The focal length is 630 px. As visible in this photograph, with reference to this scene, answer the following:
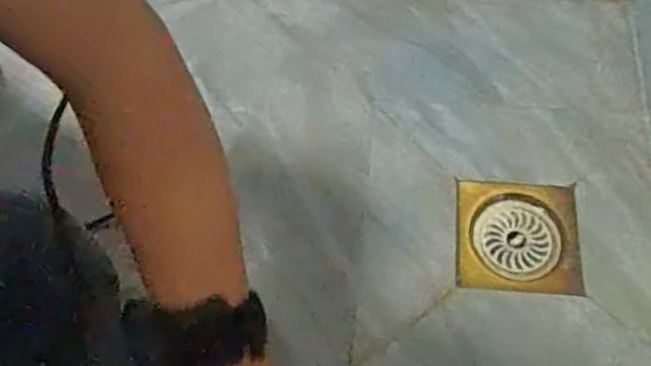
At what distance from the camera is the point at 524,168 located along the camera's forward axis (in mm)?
567

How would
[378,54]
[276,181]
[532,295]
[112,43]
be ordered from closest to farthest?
[112,43] < [532,295] < [276,181] < [378,54]

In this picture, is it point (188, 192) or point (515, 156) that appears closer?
point (188, 192)

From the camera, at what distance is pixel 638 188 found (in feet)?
1.78

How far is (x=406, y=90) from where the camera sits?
60.9 cm

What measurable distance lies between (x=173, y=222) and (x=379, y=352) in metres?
0.24

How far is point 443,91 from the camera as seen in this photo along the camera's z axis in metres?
0.61

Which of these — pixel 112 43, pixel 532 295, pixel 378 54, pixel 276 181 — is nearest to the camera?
pixel 112 43

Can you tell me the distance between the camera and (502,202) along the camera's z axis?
55.5cm

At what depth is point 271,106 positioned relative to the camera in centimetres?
59.9

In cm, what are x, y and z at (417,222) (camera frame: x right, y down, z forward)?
(8.0, 3.4, 54.7)

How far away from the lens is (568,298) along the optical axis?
1.651ft

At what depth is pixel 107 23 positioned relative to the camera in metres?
0.28

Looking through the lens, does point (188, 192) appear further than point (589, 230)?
No

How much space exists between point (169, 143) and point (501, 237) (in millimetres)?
335

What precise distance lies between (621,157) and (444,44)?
19.7 centimetres

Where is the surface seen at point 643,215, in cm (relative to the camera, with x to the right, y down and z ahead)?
(26.7, 2.7, 53.1)

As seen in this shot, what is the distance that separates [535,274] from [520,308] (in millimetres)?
38

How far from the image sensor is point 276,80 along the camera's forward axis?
2.017 ft

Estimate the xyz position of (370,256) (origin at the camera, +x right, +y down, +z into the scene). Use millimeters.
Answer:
(37, 61, 528)

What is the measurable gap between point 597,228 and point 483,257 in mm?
100

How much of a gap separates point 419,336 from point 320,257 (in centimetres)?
10.3
